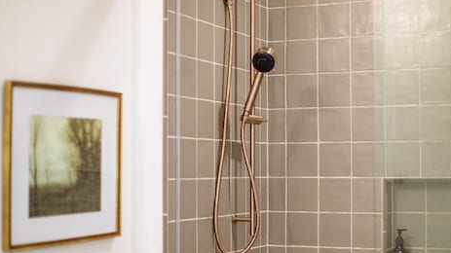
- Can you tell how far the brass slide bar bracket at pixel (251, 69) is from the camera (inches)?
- 135.3 inches
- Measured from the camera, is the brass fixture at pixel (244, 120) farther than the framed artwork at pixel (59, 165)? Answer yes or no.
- Yes
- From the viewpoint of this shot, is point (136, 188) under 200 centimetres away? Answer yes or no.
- No
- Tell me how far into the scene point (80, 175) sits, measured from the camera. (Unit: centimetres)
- 269.5 centimetres
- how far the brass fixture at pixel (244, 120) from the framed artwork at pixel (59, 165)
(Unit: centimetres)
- 89.2 centimetres
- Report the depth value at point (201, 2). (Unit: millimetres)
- 3269 millimetres
